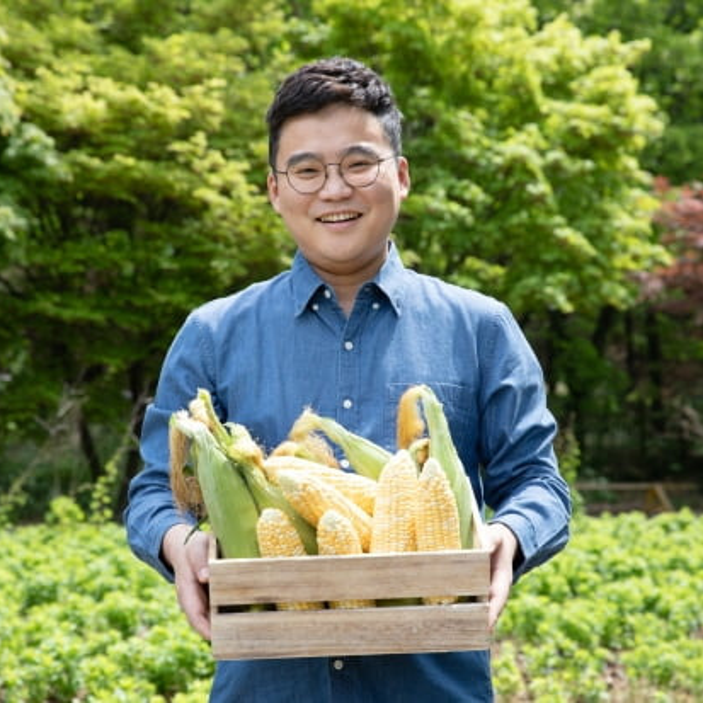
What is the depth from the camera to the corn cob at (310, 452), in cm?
221.9
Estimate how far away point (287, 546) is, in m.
2.03
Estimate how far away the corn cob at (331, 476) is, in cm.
211.9
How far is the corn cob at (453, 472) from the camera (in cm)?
213.3
